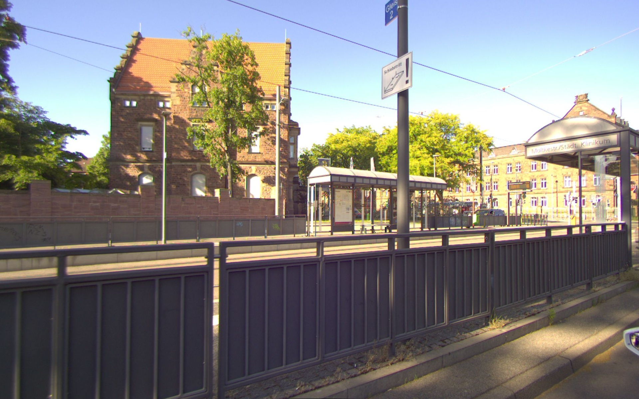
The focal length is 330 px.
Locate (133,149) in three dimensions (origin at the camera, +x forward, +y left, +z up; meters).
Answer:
(32.63, 18.77, 5.04)

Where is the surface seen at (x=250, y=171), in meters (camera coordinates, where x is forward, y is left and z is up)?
(33.45, 7.27, 3.03)

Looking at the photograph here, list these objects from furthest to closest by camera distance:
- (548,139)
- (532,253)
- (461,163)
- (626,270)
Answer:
(461,163), (548,139), (626,270), (532,253)

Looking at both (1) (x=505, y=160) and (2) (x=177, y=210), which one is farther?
(1) (x=505, y=160)

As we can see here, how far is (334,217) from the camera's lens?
54.1 feet

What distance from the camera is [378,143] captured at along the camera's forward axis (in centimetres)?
4208

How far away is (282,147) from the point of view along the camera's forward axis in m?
33.7

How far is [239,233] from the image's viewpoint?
13.6 metres

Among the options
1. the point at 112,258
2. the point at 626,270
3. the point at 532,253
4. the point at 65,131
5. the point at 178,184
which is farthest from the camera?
the point at 178,184

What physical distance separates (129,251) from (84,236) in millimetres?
2484

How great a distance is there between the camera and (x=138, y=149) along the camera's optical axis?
107 feet

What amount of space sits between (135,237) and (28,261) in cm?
345

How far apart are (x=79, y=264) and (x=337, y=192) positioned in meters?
10.9

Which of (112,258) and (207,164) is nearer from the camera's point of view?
(112,258)

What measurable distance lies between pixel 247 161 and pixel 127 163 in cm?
1173

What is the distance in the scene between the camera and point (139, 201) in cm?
1947

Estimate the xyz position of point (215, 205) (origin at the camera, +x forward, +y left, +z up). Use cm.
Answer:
(2261, 736, -22)

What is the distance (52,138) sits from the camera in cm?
2282

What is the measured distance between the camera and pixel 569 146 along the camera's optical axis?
6.96m

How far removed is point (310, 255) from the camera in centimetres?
1027

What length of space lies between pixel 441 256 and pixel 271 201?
1746 centimetres

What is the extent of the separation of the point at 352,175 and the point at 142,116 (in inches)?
1060

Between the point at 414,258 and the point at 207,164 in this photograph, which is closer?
the point at 414,258
